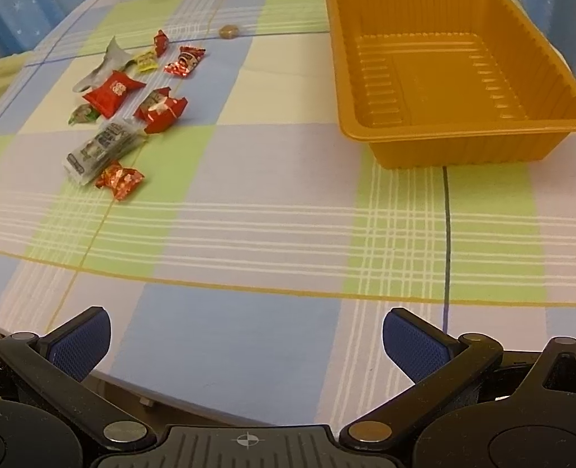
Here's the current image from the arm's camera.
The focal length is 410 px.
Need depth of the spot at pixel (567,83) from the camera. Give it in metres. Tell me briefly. From the lens, the spot at pixel (567,83) is about 0.283 m away.
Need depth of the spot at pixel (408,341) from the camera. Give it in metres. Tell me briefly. From the lens, the spot at pixel (408,341) is about 0.119 m away.
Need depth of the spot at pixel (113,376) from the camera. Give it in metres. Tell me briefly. From the lens, the spot at pixel (113,376) is about 0.271 m away.
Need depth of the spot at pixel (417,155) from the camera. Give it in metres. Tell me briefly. From the lens, the spot at pixel (417,155) is about 0.313 m away.
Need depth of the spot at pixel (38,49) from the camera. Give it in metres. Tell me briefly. From the lens, the spot at pixel (38,49) is about 0.605 m away.
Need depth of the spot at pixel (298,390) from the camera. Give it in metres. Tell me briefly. From the lens, the spot at pixel (298,390) is about 0.254 m away.
